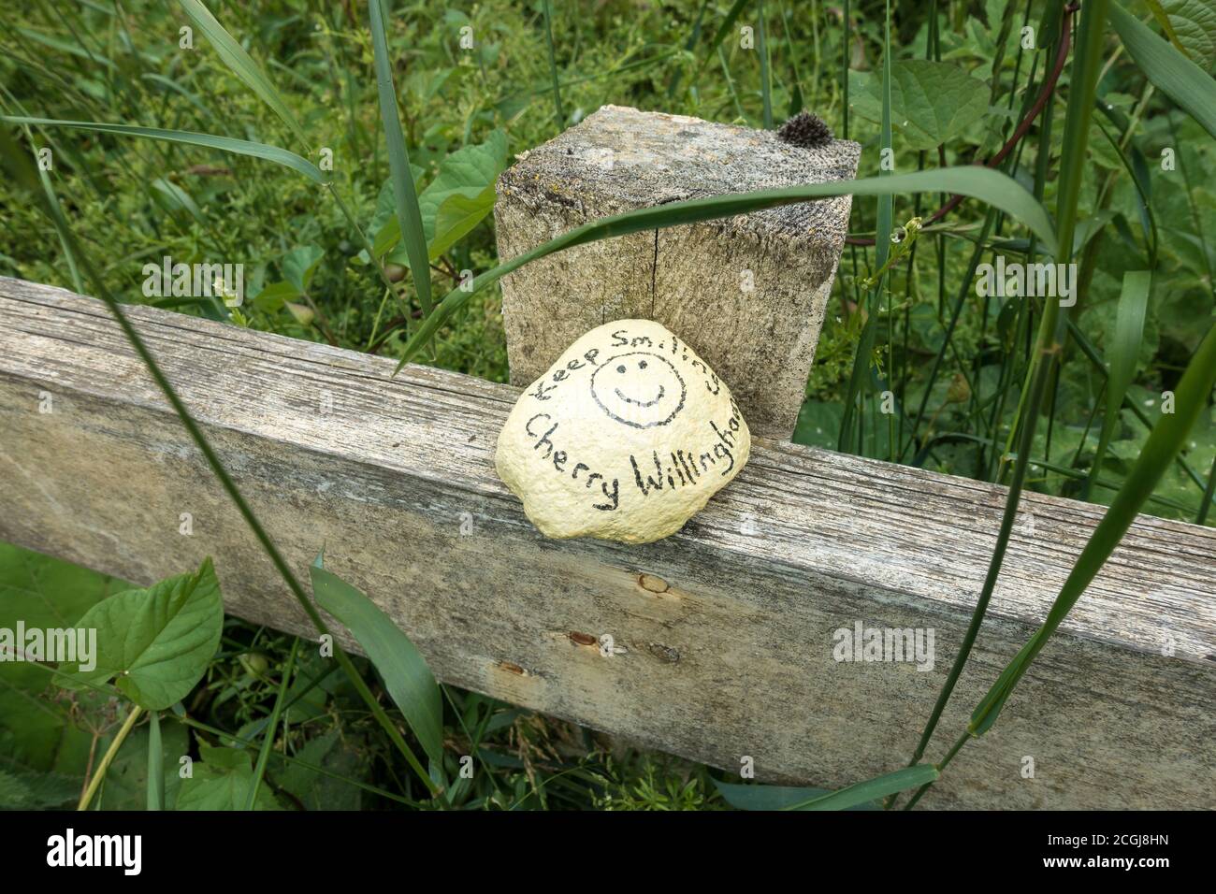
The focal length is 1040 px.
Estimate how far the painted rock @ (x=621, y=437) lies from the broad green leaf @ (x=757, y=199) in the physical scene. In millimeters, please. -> 148 millimeters
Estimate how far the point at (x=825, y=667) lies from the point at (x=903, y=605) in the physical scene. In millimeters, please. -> 48 millimeters
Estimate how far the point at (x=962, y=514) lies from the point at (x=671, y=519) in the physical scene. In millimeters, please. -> 115 millimeters
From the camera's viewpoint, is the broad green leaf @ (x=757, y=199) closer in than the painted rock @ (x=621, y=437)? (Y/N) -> Y
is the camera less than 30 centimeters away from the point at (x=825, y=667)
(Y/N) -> N
